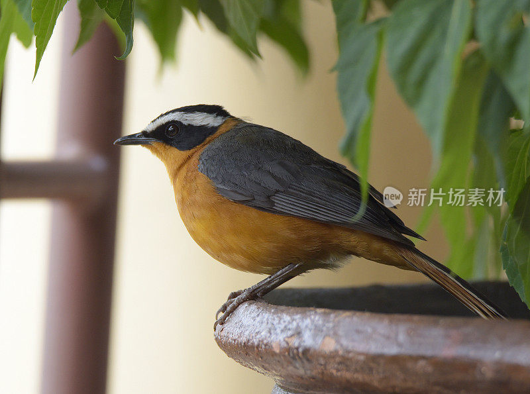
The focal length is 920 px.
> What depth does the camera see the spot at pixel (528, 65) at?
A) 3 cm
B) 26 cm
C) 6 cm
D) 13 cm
B
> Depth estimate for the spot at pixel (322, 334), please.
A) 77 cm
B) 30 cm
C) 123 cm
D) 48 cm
B
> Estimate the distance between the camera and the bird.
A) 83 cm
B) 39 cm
B
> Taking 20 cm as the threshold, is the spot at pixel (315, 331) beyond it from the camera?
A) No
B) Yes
B
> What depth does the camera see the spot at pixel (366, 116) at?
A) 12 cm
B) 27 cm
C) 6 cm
B
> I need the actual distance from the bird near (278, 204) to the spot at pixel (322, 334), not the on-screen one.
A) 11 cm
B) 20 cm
A
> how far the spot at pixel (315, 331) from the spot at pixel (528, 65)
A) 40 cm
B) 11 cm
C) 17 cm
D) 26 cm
B
